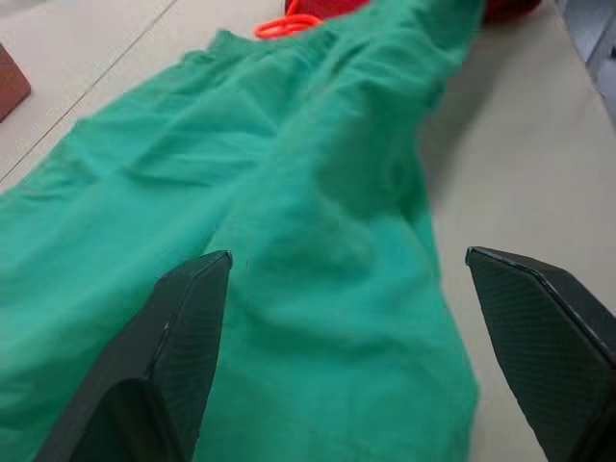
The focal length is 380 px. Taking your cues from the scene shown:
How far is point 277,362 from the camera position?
12.2 cm

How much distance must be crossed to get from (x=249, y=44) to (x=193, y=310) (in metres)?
0.295

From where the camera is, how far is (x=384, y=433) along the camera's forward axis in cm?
11.8

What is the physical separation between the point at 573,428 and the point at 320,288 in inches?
3.34

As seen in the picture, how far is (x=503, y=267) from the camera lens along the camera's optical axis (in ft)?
0.278

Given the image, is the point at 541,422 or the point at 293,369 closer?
the point at 541,422

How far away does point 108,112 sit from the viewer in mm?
281

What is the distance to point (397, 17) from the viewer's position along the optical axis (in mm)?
214

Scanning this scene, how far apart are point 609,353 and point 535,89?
0.263 meters

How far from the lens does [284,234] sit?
0.451ft

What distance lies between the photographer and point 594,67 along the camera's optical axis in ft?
0.900

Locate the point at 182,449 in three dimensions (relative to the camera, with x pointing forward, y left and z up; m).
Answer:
(0.066, 0.022, -0.038)

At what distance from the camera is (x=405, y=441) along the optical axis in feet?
0.387

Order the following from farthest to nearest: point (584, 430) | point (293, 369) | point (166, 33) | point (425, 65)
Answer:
1. point (166, 33)
2. point (425, 65)
3. point (293, 369)
4. point (584, 430)

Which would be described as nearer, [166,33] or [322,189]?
[322,189]

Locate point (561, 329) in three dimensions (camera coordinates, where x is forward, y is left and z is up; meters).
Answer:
(0.066, -0.045, -0.018)

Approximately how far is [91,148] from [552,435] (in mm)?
278

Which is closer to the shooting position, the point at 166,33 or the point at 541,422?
the point at 541,422

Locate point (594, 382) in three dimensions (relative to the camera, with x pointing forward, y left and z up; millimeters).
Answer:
(59, -45, -24)

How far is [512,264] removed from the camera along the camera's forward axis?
82mm

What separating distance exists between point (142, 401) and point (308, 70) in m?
0.225

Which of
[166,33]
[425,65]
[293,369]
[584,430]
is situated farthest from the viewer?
[166,33]

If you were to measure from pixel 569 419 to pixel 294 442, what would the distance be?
0.077 meters
